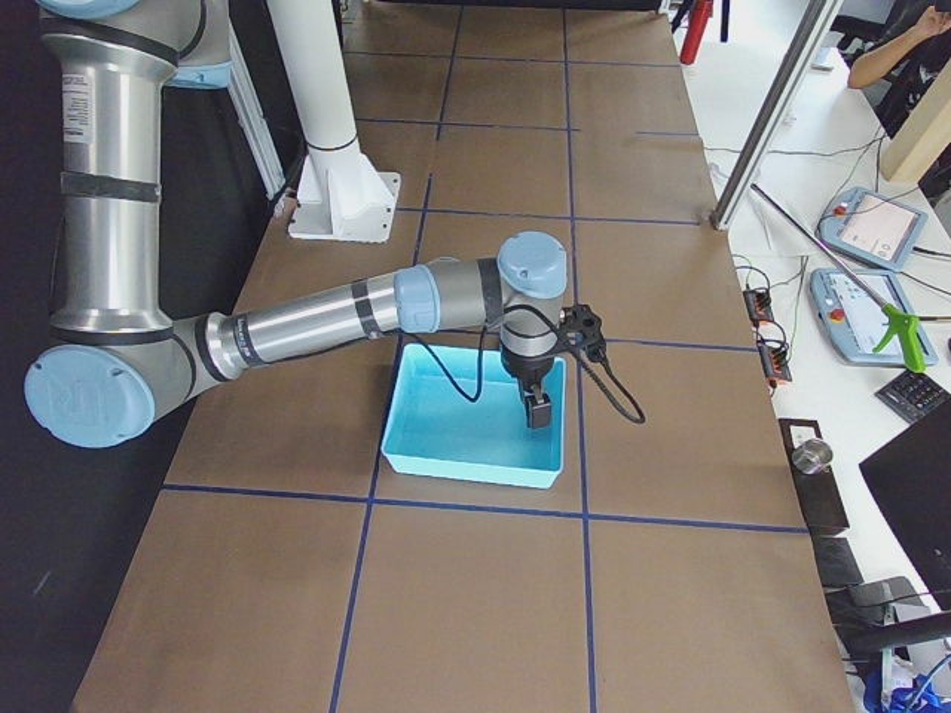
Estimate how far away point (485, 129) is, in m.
1.697
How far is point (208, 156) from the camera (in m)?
1.285
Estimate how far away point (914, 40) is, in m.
1.808
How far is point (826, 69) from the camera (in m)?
2.105
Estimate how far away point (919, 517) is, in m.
0.883
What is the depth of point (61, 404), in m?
0.562
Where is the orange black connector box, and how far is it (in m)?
(758, 302), 1.383 m
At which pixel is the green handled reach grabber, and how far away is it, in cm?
(907, 324), 123.3 cm
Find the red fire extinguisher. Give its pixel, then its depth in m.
(699, 21), 1.994 m
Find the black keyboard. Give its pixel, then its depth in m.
(913, 394), 1.262 m
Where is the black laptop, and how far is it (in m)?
(910, 476), 0.896 m
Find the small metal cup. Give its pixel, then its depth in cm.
(813, 455), 108.9 cm
